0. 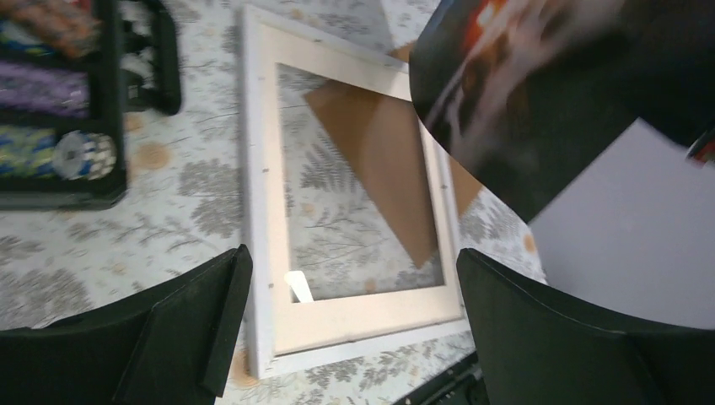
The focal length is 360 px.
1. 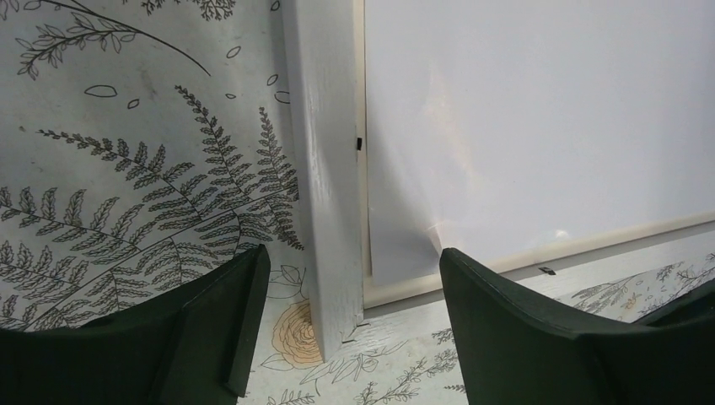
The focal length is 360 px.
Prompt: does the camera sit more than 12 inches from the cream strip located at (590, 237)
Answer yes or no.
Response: no

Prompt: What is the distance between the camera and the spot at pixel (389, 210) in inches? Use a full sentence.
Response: In camera coordinates, the spot at pixel (389, 210) has a depth of 6.1 inches.

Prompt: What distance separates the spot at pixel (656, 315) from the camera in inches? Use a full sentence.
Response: The z-distance from the camera to the spot at pixel (656, 315) is 11.1 inches.

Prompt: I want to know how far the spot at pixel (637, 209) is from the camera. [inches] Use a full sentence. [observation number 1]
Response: In camera coordinates, the spot at pixel (637, 209) has a depth of 8.2 inches.

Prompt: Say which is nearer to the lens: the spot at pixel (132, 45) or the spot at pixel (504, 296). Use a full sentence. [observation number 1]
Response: The spot at pixel (132, 45) and the spot at pixel (504, 296) differ in depth, and the closer of them is the spot at pixel (504, 296).

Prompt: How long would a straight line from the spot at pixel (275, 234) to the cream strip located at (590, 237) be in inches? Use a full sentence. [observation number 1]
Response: The estimated distance from the cream strip located at (590, 237) to the spot at pixel (275, 234) is 6.7 inches.

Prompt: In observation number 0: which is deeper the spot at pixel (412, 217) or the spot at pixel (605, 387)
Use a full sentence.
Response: Between the spot at pixel (605, 387) and the spot at pixel (412, 217), the one that lies farther from the camera is the spot at pixel (412, 217).

